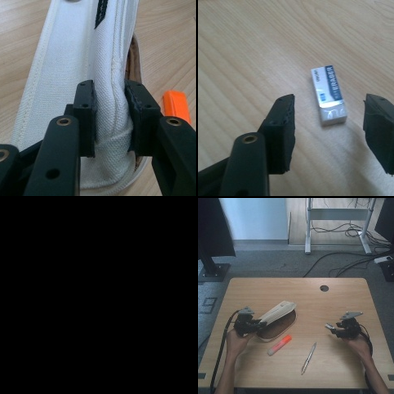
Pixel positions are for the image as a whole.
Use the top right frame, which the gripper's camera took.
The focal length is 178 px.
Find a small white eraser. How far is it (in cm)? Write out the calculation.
Position in the image: (329, 95)
Edge pixels: (323, 66), (335, 124)
Size in the image = sqrt((335 - 323)^2 + (124 - 66)^2) = 59 px
Actual size ≈ 4.5 cm
Depth = focal length * actual size / size in the image = 178 * 4.5 / 59 = 13.6 cm
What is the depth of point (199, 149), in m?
0.124
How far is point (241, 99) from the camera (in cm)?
14.0
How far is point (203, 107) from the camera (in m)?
0.139
